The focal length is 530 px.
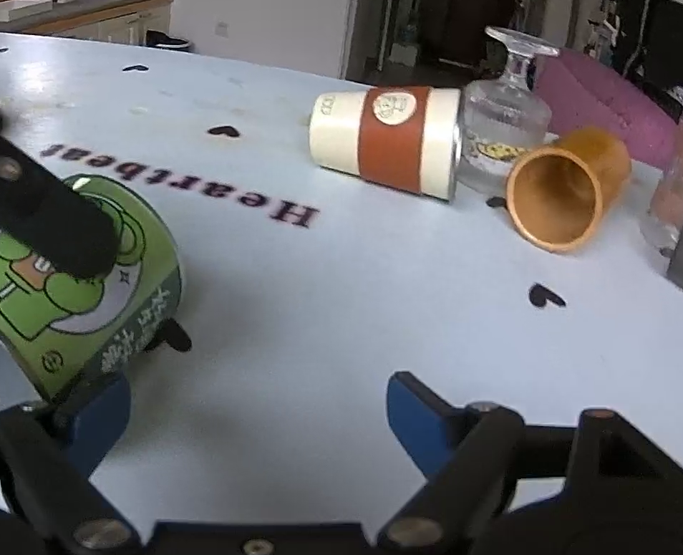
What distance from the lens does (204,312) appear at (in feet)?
0.76

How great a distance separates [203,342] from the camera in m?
0.21

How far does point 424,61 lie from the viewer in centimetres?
402.9

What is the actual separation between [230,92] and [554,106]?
832 mm

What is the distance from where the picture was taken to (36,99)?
417mm

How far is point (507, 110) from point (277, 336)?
0.23 m

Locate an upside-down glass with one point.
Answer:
[502,124]

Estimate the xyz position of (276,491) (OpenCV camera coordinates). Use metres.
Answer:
(-0.020, 0.071, 0.166)

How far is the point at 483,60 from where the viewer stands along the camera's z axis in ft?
12.90

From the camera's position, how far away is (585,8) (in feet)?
6.54

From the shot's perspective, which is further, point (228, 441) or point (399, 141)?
point (399, 141)

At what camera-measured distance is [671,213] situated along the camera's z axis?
13.61 inches

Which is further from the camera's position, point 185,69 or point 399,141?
point 185,69

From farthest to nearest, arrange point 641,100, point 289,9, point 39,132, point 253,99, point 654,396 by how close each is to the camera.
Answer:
point 289,9, point 641,100, point 253,99, point 39,132, point 654,396

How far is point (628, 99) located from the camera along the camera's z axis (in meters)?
0.79

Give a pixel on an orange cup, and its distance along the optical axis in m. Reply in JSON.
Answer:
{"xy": [560, 196], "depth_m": 0.342}

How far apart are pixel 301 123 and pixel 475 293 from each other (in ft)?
0.79

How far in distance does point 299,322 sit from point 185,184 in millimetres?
141

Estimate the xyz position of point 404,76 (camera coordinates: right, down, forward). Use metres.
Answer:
(0.459, -1.353, 3.429)
